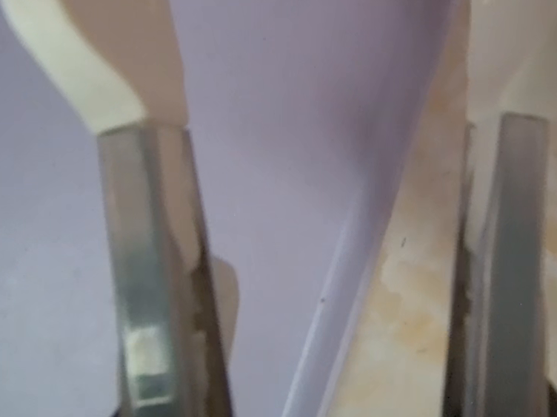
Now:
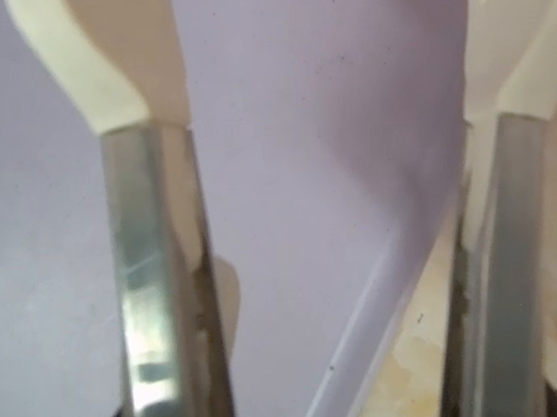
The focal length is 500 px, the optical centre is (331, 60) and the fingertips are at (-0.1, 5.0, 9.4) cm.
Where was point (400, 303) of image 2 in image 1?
[378, 232]
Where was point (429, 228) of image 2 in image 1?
[397, 163]
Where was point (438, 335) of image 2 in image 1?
[421, 257]
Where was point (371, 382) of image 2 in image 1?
[361, 310]
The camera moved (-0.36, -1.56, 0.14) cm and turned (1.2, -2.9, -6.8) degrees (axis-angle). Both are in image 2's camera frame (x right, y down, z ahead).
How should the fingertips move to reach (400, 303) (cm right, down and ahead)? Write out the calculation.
Same point in image 1: (378, 232)
Lens distortion: small
Without the rotation = (378, 232) rotated by (-1.2, 2.9, 6.8) degrees = (382, 251)
Parallax in y = 251 - 303 = -52 px
Pixels from centre = 251 - 60 = 191 px
Depth = (focal length · move down - pixels from centre · move ahead) / parallax = (500 · (-1.56) - 191 · 0.14) / (-52) = (-780 - 26.74) / (-52) = -806.74 / (-52) = 15.5 cm
Right of the camera ≈ 2.1 cm
Down from the camera ≈ 7.1 cm
From the fingertips = (right, down, depth) - fingertips = (2.1, 7.1, 15.5) - (-0.1, 5.0, 9.4) = (2.2, 2.1, 6.1) cm
Between the fingers? no
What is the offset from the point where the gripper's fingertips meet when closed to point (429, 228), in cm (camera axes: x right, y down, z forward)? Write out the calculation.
Same point in image 1: (397, 163)
Lens distortion: small, but non-square pixels can throw off triangulation
Depth ≈ 15.5 cm
Right of the camera ≈ 3.0 cm
Down from the camera ≈ 4.9 cm
From the fingertips = (right, down, depth) - fingertips = (3.0, 4.9, 15.5) - (-0.1, 5.0, 9.4) = (3.1, -0.1, 6.1) cm
Between the fingers? no
